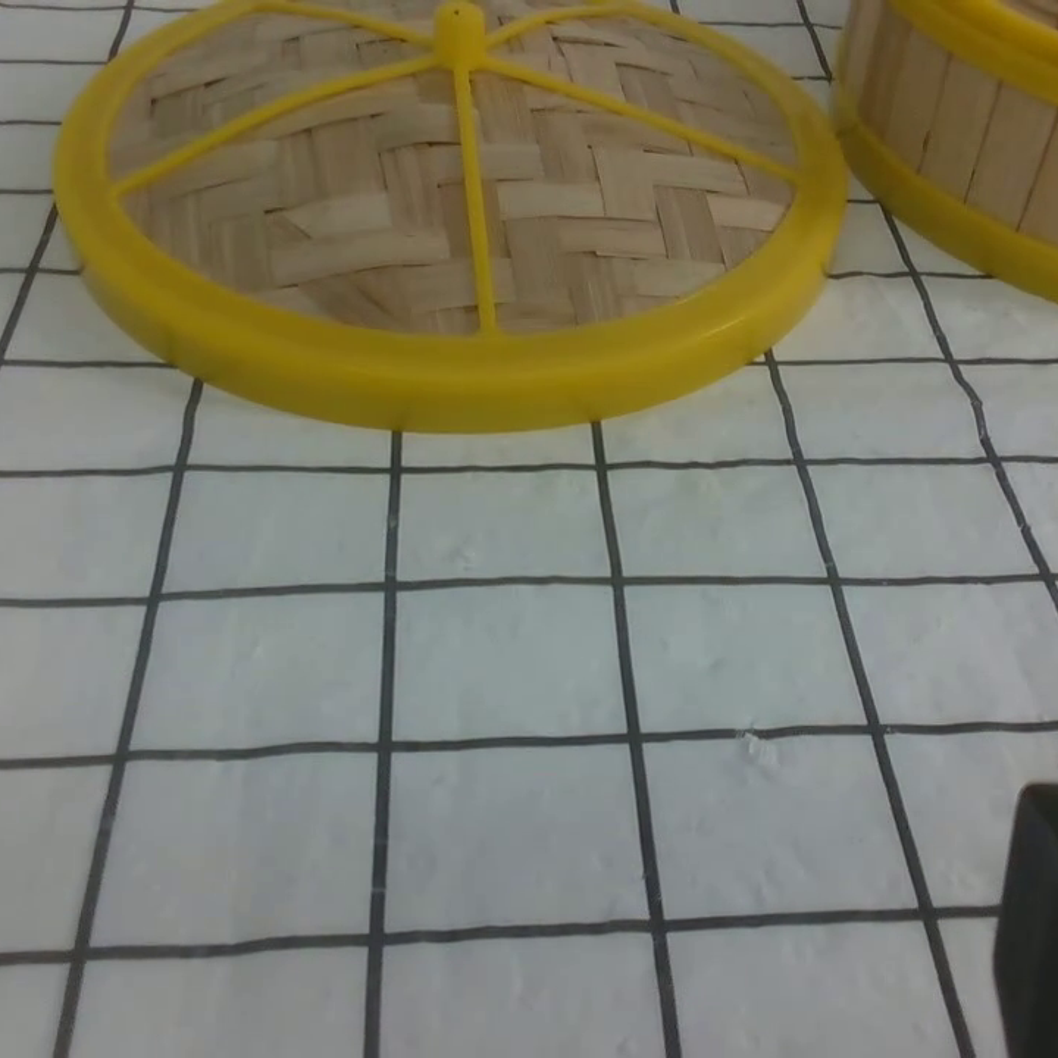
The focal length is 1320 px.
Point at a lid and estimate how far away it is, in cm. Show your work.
Position in the image: (447, 221)
Opposite edges: (65, 216), (842, 216)
Size in pixels = 842 - 65 = 777 px
Physical size ≈ 20.4 cm
Depth = focal length * physical size / size in pixels = 1320 * 20.4 / 777 = 34.7 cm
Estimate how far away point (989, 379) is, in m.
0.344
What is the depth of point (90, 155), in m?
0.350
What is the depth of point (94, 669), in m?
0.260
